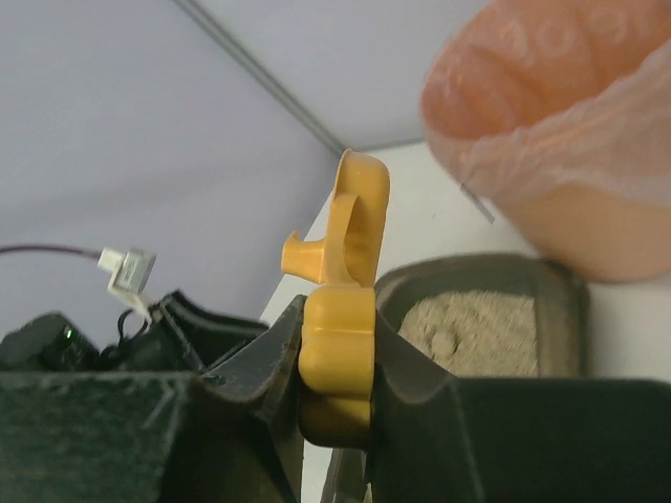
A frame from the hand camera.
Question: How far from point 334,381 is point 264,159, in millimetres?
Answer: ~905 millimetres

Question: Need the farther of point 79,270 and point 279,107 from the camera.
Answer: point 279,107

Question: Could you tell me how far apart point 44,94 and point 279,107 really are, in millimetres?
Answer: ~455 millimetres

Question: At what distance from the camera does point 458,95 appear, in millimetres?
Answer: ~421 millimetres

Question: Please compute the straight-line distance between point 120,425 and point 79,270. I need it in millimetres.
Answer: ~847 millimetres

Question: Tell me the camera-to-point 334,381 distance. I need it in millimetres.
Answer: ~90 millimetres

